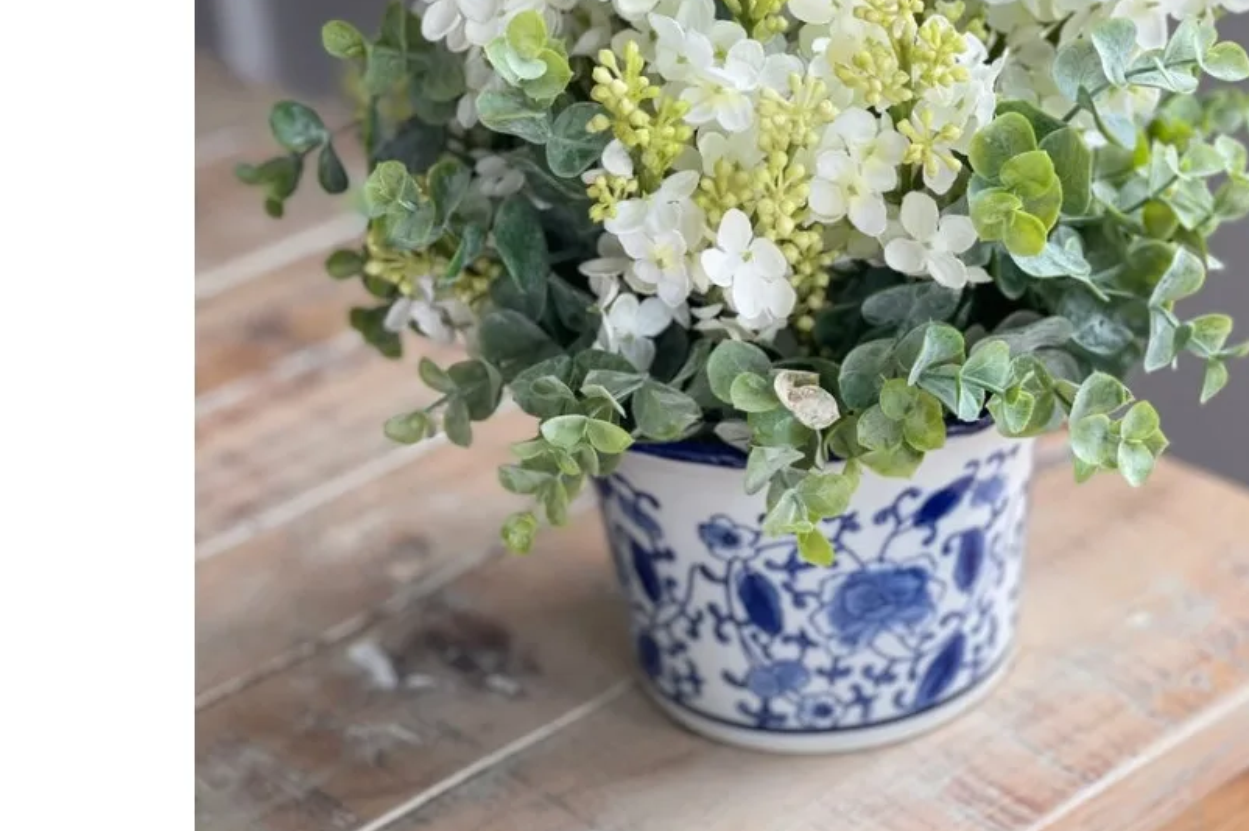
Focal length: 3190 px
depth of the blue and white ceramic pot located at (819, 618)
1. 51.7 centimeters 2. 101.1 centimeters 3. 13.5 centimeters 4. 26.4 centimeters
2. 101.1 centimeters
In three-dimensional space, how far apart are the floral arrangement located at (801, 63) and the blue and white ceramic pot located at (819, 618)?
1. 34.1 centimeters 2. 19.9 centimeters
2. 19.9 centimeters
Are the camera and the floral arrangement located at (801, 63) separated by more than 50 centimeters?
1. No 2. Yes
2. Yes
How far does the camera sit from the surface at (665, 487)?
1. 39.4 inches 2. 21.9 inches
1. 39.4 inches
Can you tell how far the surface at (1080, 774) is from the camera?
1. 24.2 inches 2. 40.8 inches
2. 40.8 inches
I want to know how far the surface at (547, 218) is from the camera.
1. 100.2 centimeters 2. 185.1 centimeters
1. 100.2 centimeters
